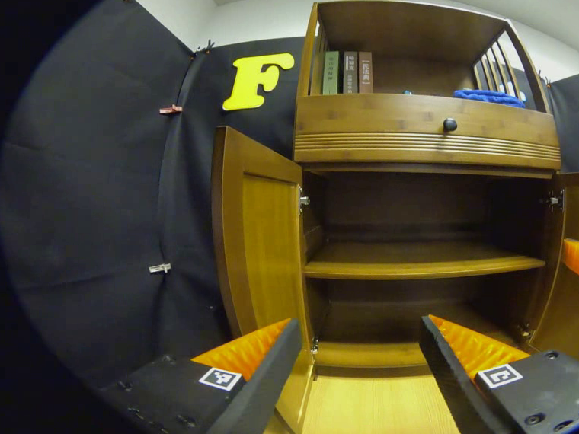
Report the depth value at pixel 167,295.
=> Around 92.3 cm
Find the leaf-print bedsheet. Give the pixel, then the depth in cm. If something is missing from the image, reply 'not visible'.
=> not visible
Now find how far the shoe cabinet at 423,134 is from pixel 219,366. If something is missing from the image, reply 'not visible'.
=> Around 45.0 cm
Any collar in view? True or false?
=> False
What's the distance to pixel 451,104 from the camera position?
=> Around 33.4 cm
